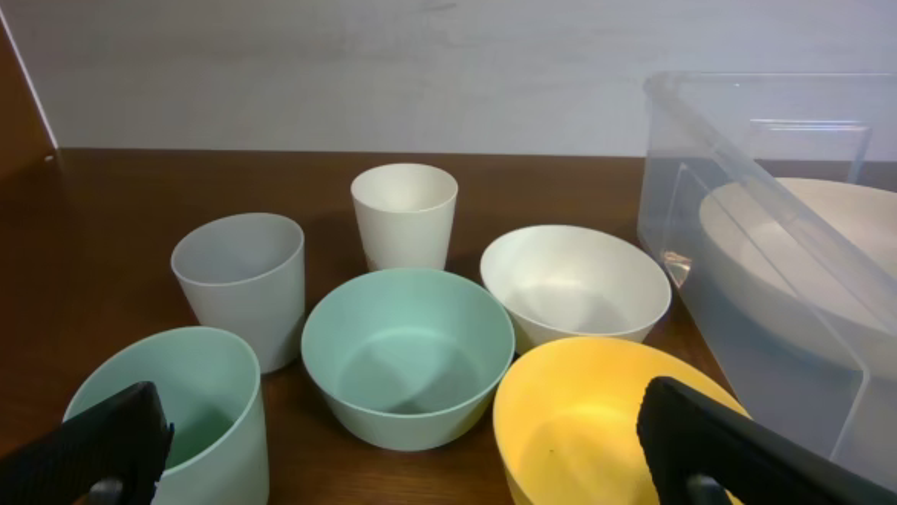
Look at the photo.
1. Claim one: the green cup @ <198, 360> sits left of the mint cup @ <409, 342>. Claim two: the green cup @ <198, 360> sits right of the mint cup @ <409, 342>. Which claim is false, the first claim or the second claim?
The second claim
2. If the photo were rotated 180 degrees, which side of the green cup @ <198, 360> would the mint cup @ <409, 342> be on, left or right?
Left
